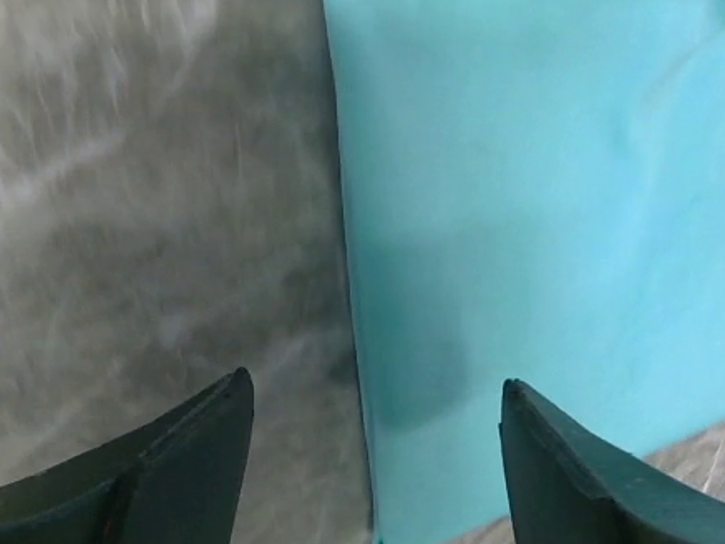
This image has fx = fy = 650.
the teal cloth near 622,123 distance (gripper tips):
4.5 inches
